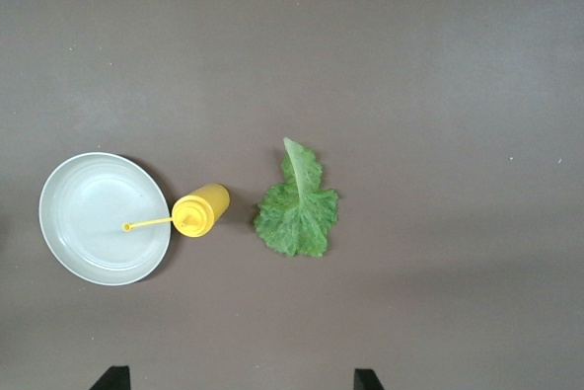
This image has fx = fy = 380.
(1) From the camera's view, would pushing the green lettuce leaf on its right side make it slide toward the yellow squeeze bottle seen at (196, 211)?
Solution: yes
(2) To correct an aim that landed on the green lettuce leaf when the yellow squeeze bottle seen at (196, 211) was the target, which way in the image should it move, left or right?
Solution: left
